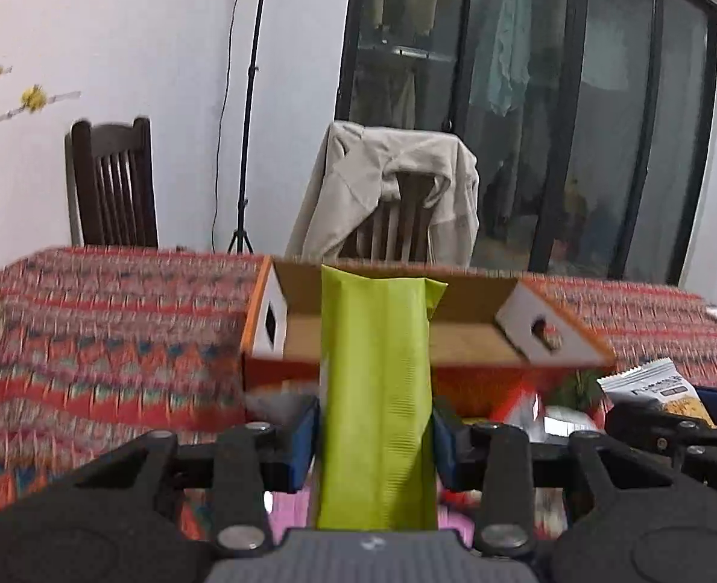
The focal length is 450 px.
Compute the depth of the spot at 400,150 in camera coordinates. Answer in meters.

1.354

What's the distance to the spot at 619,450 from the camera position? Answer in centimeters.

8.3

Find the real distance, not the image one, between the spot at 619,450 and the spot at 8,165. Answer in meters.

0.800

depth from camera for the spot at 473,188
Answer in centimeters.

140.2

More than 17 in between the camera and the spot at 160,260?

yes

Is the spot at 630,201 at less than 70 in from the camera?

no

